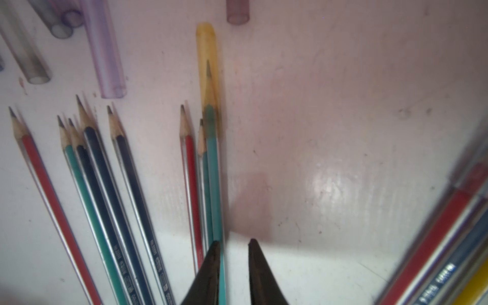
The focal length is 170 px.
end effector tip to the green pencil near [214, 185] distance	36 mm
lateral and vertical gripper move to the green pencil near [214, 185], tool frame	left 14 mm; up 27 mm
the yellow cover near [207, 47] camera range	84 mm
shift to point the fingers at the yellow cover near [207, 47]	left 15 mm; up 93 mm
